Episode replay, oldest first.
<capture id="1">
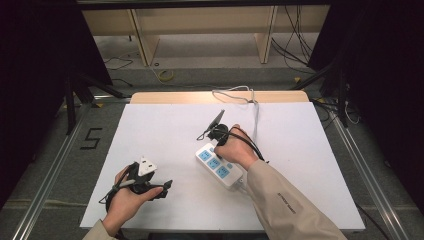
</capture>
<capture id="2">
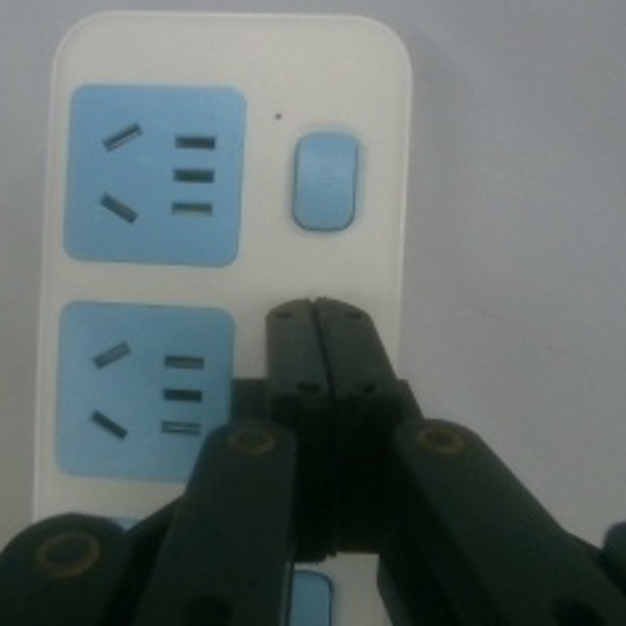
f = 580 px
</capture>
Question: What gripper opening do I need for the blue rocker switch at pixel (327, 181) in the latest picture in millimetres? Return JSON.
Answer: {"result_mm": 11}

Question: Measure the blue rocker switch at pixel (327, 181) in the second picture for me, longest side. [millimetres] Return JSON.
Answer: {"result_mm": 18}

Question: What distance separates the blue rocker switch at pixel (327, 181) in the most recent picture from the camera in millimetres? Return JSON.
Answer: {"result_mm": 107}

